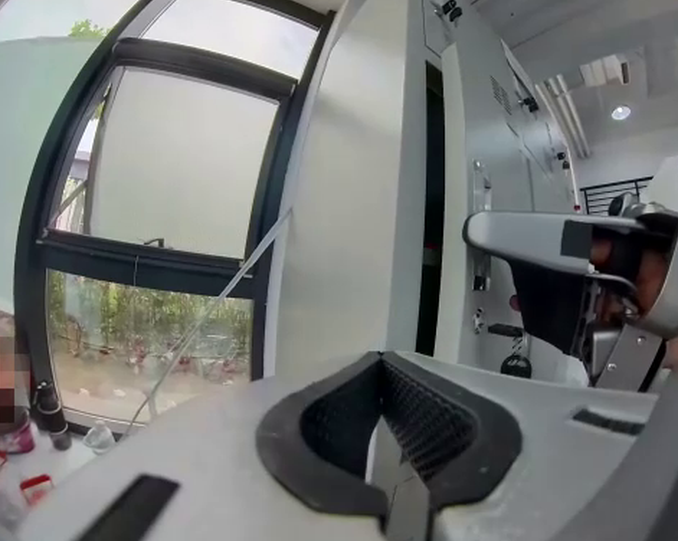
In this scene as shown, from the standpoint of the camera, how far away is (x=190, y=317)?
2.476 feet

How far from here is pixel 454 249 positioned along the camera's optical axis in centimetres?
14.6

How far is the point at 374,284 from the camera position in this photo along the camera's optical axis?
168mm

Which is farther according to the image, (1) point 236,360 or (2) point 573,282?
(1) point 236,360

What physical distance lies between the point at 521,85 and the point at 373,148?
0.586 m

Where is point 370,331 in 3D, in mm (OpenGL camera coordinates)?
(24, -48, -167)

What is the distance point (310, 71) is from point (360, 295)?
1.128m

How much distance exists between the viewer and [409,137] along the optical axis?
0.510ft

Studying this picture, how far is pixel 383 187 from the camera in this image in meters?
0.168

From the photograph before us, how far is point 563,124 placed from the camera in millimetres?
2788

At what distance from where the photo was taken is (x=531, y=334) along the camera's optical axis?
0.127 metres

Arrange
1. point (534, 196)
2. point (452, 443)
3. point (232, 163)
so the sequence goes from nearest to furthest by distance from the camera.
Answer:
1. point (452, 443)
2. point (534, 196)
3. point (232, 163)

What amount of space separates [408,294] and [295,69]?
1.199 metres

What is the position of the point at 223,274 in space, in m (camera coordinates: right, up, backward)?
(-0.401, -0.018, -0.736)

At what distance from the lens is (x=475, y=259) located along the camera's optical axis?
0.143m

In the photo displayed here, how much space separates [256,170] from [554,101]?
6002 mm

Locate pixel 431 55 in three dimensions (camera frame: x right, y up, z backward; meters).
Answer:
(0.100, 0.256, -0.171)

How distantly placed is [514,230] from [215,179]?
97.5cm

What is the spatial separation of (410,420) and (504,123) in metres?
0.417

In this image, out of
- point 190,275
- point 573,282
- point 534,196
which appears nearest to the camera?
point 573,282

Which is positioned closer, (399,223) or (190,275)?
(399,223)

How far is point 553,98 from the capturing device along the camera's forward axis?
7.765 ft

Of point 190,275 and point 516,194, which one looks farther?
point 190,275
